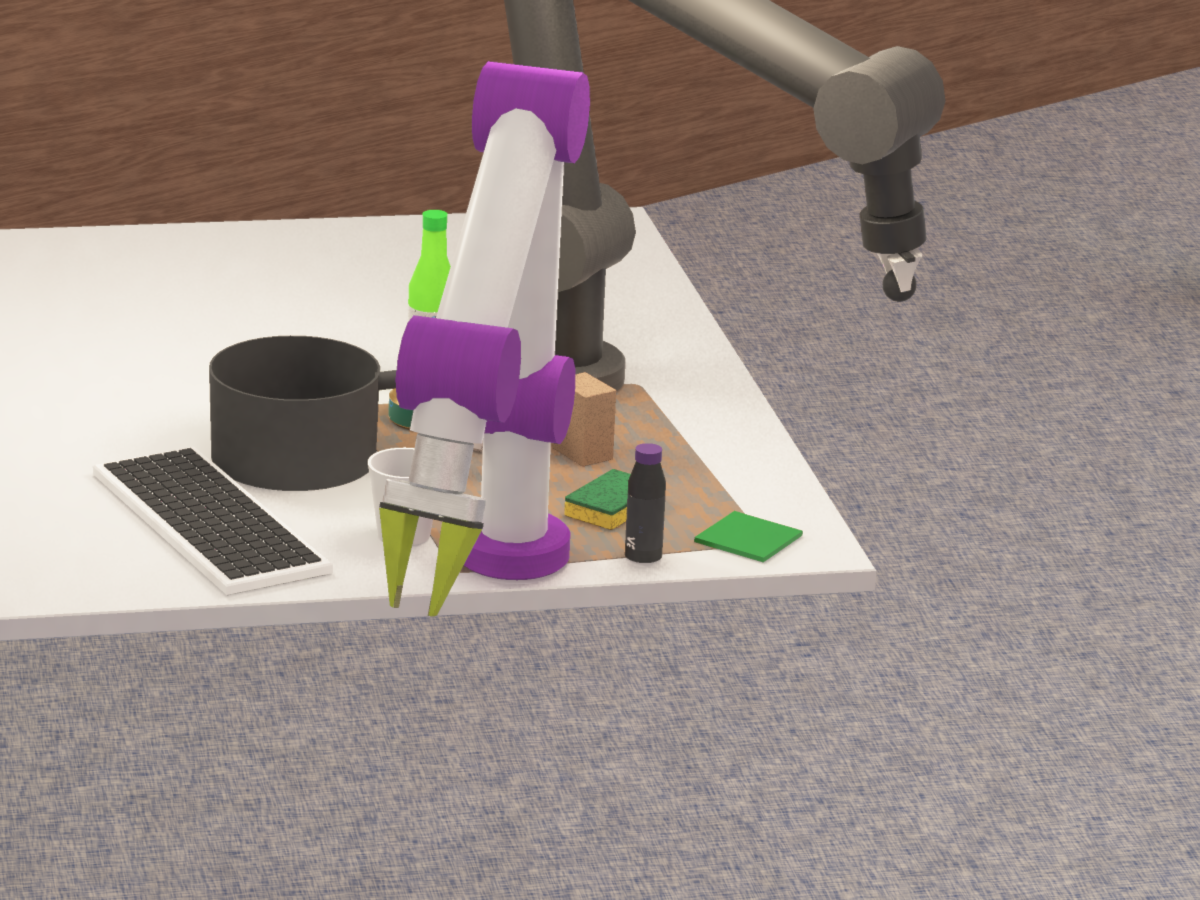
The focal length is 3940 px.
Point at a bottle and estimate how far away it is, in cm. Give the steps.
Position in the image: (645, 506)
Opposite edges: (643, 562), (649, 443)
Size in the image = √((649 − 643)² + (562 − 443)²) = 119 px
Real size ≈ 13.8 cm
Distance from the camera = focal length × real size / size in the image = 3940 × 13.8 / 119 = 456.9 cm
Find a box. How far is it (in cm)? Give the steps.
Position in the image: (590, 423)
Opposite edges: (578, 463), (605, 384)
Size in the image = √((605 − 578)² + (463 − 384)²) = 83 px
Real size ≈ 10.0 cm
Distance from the camera = focal length × real size / size in the image = 3940 × 10.0 / 83 = 474.7 cm
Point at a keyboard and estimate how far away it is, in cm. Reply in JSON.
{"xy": [212, 520], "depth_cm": 443.3}
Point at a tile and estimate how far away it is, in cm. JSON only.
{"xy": [748, 536], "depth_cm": 447.6}
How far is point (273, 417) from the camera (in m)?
4.519
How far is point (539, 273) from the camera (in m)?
4.248
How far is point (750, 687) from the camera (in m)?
6.124
